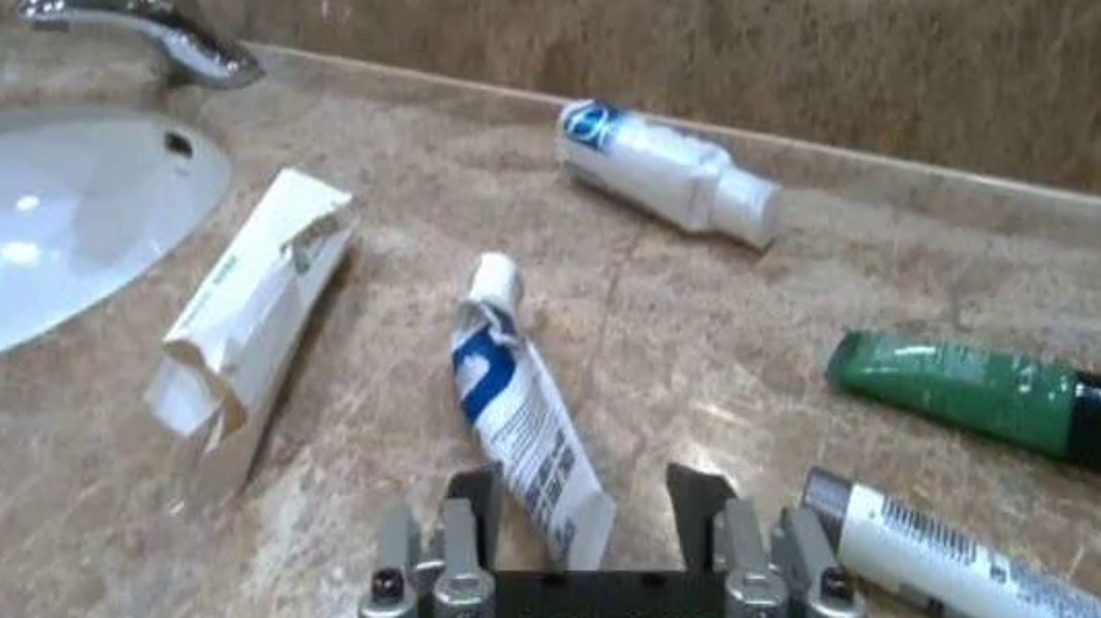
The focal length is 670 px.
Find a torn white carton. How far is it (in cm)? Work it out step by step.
Position in the image: (248, 323)
Edges: (183, 310), (292, 360)
Size in pixels = √((292 - 183)² + (360 - 310)²) = 120 px
Real size ≈ 4.7 cm
Distance from the camera = focal length · real size / size in pixels = 670 · 4.7 / 120 = 26.2 cm
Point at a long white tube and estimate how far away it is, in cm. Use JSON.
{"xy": [1013, 598], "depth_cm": 19.2}
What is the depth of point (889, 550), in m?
0.206
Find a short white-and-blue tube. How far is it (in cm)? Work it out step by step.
Position in the image: (670, 172)
Edges: (558, 120), (775, 222)
Size in pixels = √((775 - 558)² + (222 - 120)²) = 240 px
Real size ≈ 13.1 cm
Distance from the camera = focal length · real size / size in pixels = 670 · 13.1 / 240 = 36.6 cm
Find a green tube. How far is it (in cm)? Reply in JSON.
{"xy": [980, 393], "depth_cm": 24.3}
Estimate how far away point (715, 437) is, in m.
0.263
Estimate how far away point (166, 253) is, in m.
0.414
